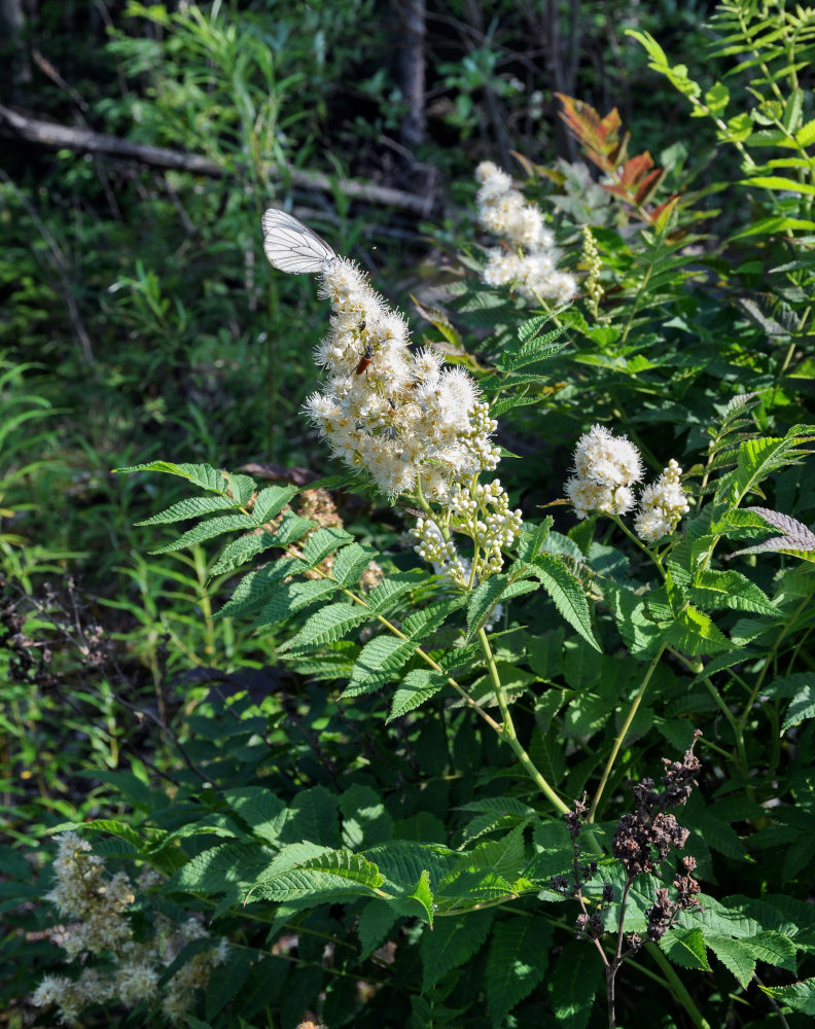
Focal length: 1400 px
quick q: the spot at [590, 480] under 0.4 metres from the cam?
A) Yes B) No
B) No
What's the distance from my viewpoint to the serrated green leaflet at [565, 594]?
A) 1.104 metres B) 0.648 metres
B) 0.648 metres
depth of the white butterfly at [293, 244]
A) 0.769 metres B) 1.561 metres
A) 0.769 metres
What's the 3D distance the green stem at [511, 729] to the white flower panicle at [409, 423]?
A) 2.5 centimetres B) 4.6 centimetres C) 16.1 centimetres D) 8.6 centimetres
C) 16.1 centimetres
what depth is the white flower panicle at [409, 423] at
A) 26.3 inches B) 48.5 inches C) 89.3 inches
A) 26.3 inches
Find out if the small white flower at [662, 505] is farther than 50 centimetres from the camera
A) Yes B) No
A) Yes
